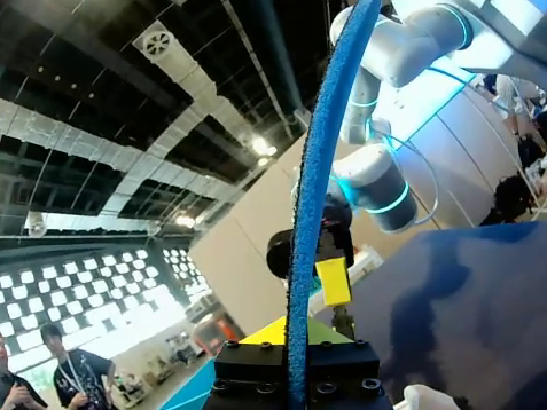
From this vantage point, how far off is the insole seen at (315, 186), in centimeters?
6.7 centimeters

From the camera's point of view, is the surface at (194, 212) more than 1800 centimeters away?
no

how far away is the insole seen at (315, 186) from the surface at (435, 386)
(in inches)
12.7 inches

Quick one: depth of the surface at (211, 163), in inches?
301.5 inches

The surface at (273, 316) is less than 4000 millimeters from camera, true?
yes

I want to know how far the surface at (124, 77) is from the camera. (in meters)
3.725 meters

